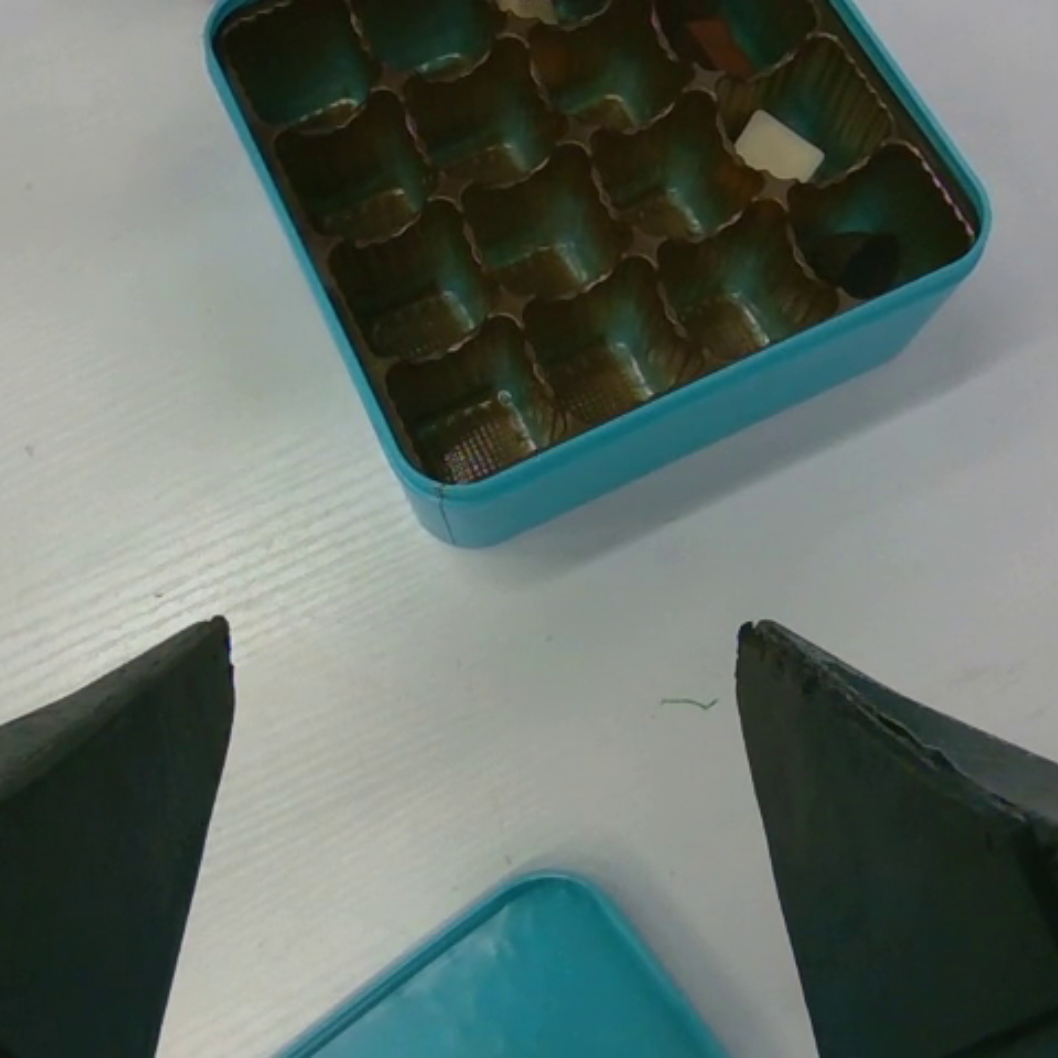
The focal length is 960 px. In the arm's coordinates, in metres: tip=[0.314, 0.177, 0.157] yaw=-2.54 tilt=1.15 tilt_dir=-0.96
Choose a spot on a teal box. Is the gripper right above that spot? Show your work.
Teal box: at (602, 281)
Spot straight below the gripper: (497, 711)
Offset right in the picture: about 0.032 m
Offset up in the picture: about 0.123 m
Picture right, in the arm's axes = (cos(yaw), sin(yaw)) = (cos(-2.54), sin(-2.54)) = (-0.824, -0.566)
Picture up, in the arm's axes = (-sin(yaw), cos(yaw)) = (0.566, -0.824)
Move = offset right * picture right + offset up * picture up = 0.032 * (-0.824, -0.566) + 0.123 * (0.566, -0.824) = (0.043, -0.119) m
New position = tip + move = (0.314, 0.177) + (0.043, -0.119) = (0.357, 0.058) m
Distance to move = sqrt(0.043^2 + (-0.119)^2) = 0.127 m
Lined up (within 0.02 m)? 0.127 >= 0.02, so no
